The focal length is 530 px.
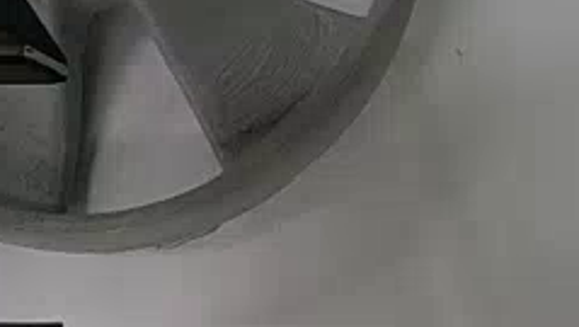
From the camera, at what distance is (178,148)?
25.4 cm

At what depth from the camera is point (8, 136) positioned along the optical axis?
240 mm

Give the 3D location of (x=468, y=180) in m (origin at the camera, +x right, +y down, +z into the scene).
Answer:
(0.081, 0.008, 0.238)

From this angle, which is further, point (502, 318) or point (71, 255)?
point (71, 255)

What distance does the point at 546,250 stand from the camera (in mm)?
229

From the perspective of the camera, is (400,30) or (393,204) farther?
(393,204)

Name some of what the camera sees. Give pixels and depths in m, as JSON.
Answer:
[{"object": "wheel", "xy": [260, 185], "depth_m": 0.208}]

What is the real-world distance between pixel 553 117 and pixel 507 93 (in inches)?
0.91

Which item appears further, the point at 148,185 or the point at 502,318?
the point at 148,185

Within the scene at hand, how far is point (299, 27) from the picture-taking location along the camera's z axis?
9.25 inches

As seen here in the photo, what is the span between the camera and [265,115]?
0.763 ft

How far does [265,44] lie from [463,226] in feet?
0.39

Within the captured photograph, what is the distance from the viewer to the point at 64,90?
0.822ft

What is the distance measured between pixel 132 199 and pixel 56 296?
2.40 inches

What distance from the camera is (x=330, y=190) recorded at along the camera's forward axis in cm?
24.4

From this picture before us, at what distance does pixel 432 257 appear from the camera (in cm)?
23.4

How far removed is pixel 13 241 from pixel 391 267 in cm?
16.3

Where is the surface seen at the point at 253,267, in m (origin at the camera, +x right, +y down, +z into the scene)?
(-0.017, 0.049, 0.243)
